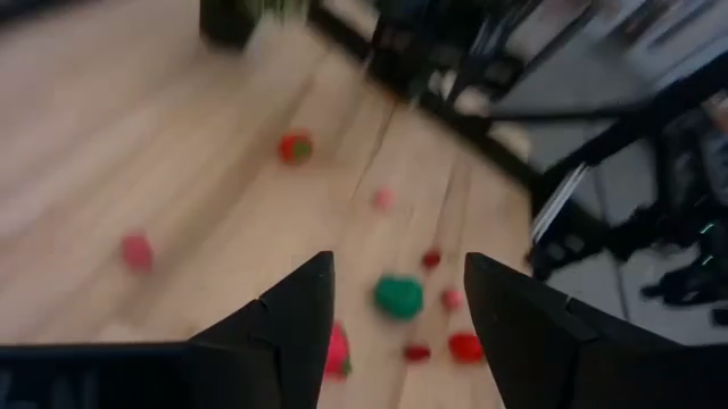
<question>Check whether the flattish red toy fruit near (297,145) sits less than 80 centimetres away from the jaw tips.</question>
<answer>yes</answer>
